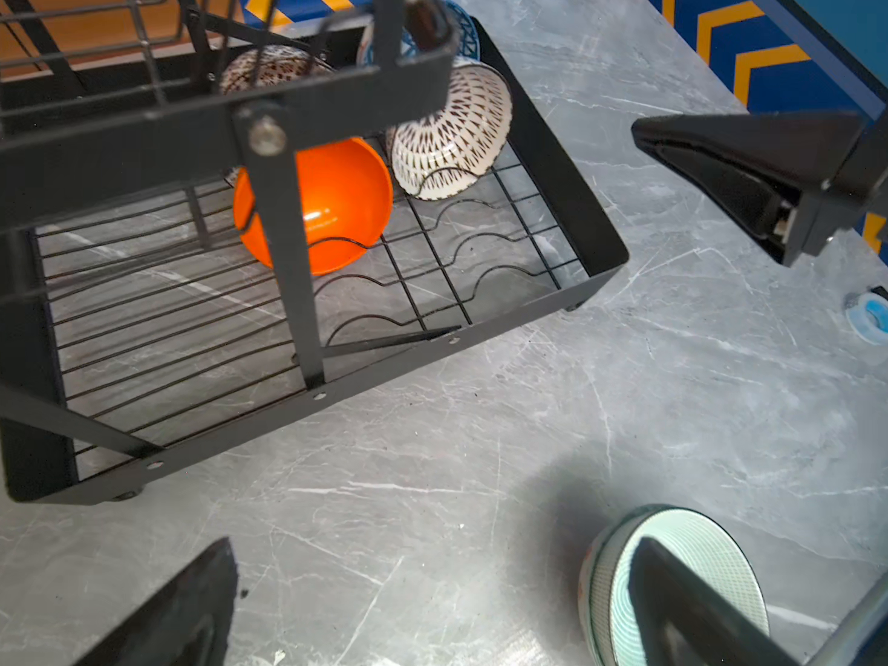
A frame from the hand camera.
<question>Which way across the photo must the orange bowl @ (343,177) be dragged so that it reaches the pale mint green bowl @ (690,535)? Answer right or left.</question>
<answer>right</answer>
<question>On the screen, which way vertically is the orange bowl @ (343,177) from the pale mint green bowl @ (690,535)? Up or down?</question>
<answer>up</answer>
